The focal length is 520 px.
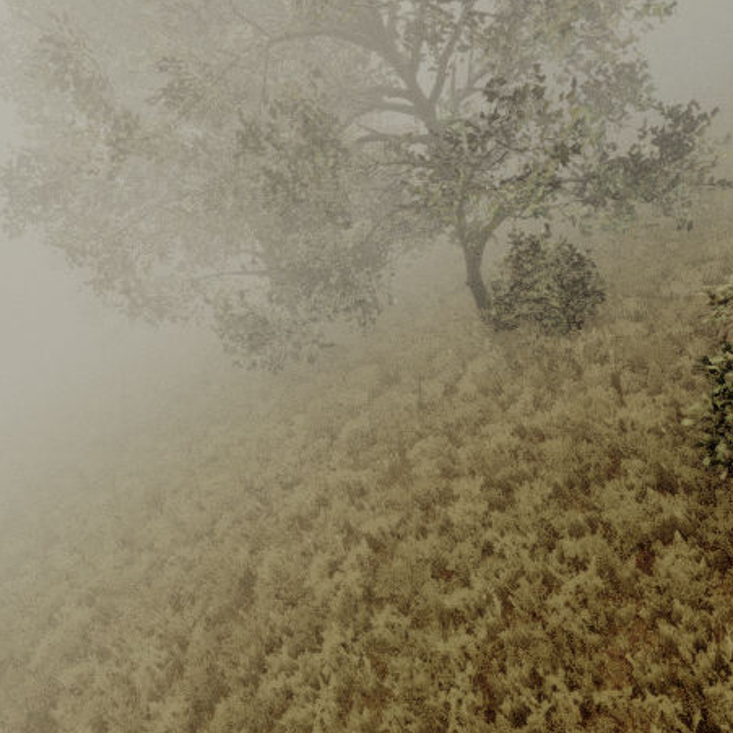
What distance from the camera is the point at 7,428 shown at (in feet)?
108

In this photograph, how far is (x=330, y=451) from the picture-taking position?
438 inches

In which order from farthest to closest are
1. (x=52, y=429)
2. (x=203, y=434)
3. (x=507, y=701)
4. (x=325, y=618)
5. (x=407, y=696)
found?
1. (x=52, y=429)
2. (x=203, y=434)
3. (x=325, y=618)
4. (x=407, y=696)
5. (x=507, y=701)

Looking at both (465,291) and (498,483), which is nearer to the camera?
(498,483)

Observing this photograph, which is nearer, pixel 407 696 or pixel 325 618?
pixel 407 696

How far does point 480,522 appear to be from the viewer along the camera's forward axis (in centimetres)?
749

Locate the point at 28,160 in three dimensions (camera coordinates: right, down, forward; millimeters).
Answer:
(-10181, -6251, 15069)

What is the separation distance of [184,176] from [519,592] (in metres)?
18.3

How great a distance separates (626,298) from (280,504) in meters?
8.38

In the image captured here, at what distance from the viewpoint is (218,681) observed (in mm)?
6997

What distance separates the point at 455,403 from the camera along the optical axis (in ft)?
34.3

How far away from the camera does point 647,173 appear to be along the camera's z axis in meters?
11.1

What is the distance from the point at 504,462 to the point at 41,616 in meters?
9.18

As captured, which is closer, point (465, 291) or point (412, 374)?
point (412, 374)

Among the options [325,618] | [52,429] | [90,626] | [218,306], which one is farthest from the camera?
[52,429]

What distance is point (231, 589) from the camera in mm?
8305

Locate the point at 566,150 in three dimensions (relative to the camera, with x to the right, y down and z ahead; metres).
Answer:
(3.40, -3.70, 8.56)

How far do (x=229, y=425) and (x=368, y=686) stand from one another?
35.1 ft

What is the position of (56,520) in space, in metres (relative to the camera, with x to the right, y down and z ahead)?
(-8.16, 3.99, 14.04)

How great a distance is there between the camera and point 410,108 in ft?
43.0

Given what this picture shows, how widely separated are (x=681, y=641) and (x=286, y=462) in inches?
338

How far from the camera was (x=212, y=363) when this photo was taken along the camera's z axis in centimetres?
2348
